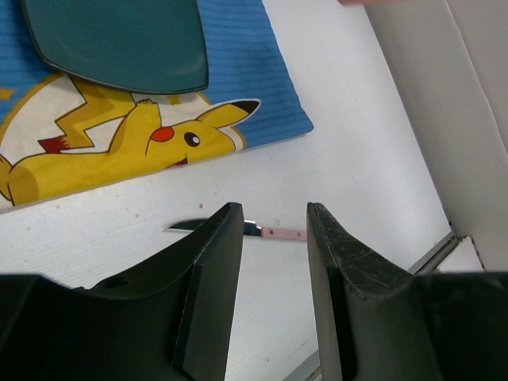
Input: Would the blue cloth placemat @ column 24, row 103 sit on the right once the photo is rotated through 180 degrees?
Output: yes
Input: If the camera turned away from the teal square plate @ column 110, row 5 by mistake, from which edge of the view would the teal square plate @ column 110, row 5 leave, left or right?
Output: left
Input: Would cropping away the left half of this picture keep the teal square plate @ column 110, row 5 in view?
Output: no
